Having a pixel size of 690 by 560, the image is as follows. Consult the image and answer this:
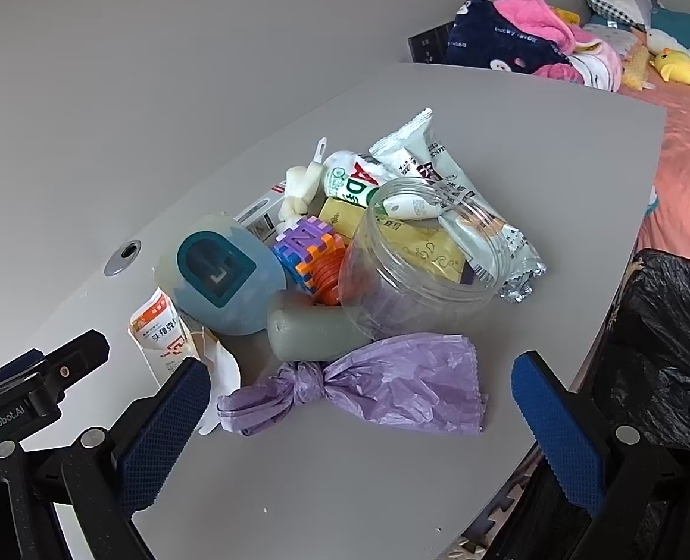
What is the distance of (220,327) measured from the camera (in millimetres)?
249

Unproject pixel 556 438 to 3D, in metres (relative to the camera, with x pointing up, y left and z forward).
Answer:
(-0.041, -0.052, 0.074)

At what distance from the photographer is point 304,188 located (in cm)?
31.7

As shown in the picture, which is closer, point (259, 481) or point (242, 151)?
point (259, 481)

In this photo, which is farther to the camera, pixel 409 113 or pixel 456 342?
pixel 409 113

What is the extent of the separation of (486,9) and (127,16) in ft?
2.070

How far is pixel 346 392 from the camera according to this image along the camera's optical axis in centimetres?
20.3

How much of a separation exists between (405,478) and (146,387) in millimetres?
219

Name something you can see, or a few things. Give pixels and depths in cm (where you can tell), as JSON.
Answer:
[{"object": "clear jar", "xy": [418, 261]}, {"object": "knotted purple bag", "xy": [389, 391], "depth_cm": 19.8}, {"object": "grey table", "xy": [334, 497], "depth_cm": 17.5}]

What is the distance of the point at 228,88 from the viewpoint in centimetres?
44.9

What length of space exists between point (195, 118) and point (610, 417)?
2.213 ft

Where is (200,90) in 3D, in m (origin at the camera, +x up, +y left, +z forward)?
(0.257, 0.201, 0.425)

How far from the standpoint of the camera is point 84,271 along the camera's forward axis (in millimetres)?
418

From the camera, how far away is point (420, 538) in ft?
0.483

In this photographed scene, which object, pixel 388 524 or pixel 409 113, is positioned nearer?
pixel 388 524

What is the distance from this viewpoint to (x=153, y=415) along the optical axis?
7.6 cm

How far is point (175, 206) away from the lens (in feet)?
1.525

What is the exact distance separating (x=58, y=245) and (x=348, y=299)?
42.7 cm
